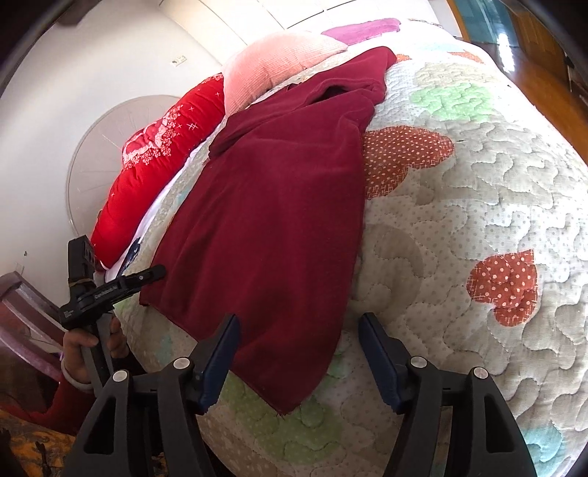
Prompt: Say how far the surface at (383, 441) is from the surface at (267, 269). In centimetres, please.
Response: Estimated: 12.9 centimetres.

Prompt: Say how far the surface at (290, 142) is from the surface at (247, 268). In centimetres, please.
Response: Estimated: 12.5 centimetres.

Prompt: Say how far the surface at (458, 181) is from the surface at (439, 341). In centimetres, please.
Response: Estimated: 9.7 centimetres.

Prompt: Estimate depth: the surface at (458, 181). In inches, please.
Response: 4.3 inches or so.

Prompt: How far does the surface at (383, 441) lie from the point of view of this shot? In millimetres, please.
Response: Close to 74 millimetres.

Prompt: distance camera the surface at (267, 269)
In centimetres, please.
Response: About 15.6 centimetres from the camera.

